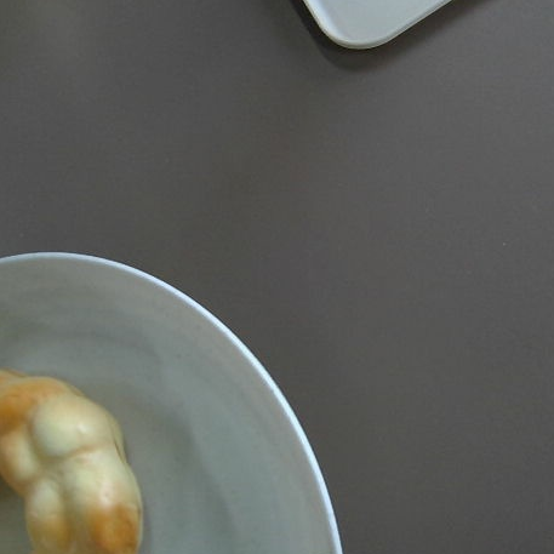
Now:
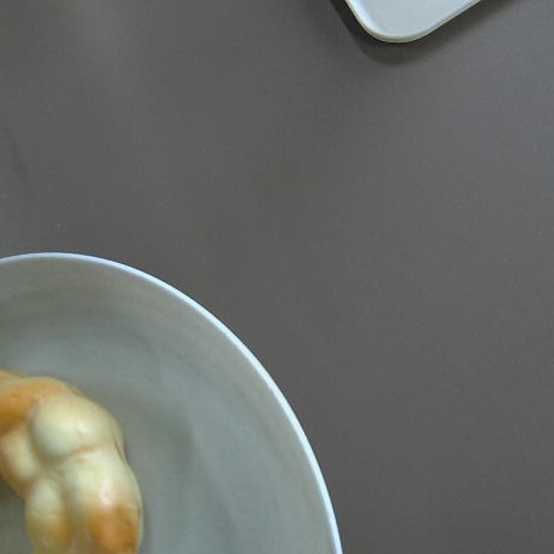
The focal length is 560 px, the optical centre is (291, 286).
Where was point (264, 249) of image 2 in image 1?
[226, 263]
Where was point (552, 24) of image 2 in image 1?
[519, 29]
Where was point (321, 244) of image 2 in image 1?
[283, 258]
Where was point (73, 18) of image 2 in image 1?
[34, 23]
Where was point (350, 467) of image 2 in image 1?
hidden
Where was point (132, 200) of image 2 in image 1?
[94, 212]
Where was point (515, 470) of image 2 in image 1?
[476, 494]
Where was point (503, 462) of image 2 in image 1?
[464, 485]
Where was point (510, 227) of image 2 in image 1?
[474, 242]
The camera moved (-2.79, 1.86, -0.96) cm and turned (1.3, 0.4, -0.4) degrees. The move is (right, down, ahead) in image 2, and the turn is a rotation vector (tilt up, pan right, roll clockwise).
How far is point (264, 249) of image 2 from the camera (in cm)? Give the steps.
Match in image 1: (226, 263)
Lens distortion: small
Corrected for the turn = (226, 263) rotated by (-1.3, -0.4, 0.4) degrees = (222, 275)
Disparity in x = 222 - 264 = -42 px
Pixels from centre = 222 - 291 = -69 px
Depth = (focal length * move right - pixels from centre * move ahead) / disparity = (560 * (-2.79) - (-69) * (-0.96)) / (-42) = (-1562.4 - 66.24) / (-42) = -1628.64 / (-42) = 38.8 cm
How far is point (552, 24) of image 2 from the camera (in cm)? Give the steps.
Match in image 1: (519, 29)
Lens distortion: small
Corrected for the turn = (519, 29) rotated by (-1.3, -0.4, 0.4) degrees = (514, 46)
Disparity in x = 514 - 552 = -38 px
Pixels from centre = 514 - 291 = 223 px
Depth = (focal length * move right - pixels from centre * move ahead) / disparity = (560 * (-2.79) - 223 * (-0.96)) / (-38) = (-1562.4 - (-214.08)) / (-38) = -1348.32 / (-38) = 35.5 cm
